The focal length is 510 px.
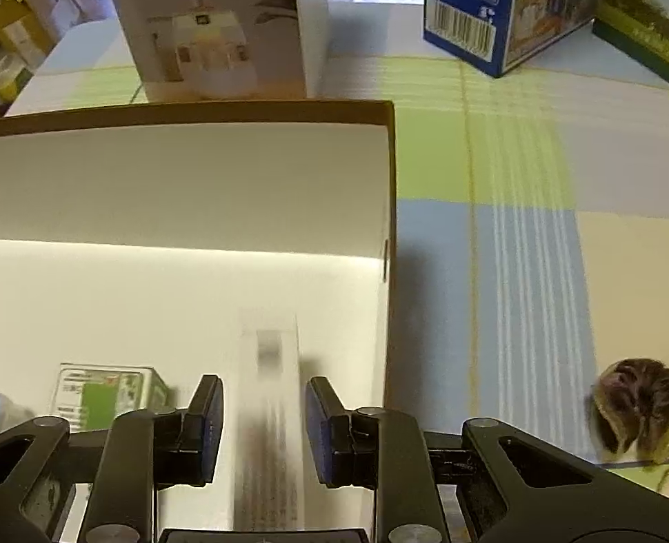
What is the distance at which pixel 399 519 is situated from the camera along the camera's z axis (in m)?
0.065

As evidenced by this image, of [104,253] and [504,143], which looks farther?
[504,143]

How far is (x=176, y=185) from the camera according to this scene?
26.7 cm

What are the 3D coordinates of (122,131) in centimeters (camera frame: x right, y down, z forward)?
(-10.4, -7.0, 23.4)

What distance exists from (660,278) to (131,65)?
1.609 ft

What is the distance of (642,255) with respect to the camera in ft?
1.013

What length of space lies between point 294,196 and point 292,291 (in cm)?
6.0

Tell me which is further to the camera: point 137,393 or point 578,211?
point 578,211

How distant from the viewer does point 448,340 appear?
0.927ft

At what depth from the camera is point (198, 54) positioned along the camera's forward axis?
13.33 inches

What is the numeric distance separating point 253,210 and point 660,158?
0.332 meters

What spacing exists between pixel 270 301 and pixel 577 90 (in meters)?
0.334

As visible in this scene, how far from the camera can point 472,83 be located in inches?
16.26

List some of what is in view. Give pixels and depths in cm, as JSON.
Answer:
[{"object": "dark wrapped snack", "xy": [637, 402], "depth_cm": 22.3}, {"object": "table", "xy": [575, 237], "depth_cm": 31.9}]

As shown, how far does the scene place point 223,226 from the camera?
29.4cm

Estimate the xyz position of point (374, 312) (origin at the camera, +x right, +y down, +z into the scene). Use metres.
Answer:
(0.022, 0.023, 0.290)

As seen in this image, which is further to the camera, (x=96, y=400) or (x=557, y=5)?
(x=557, y=5)

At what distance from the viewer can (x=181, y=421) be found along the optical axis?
0.100 meters
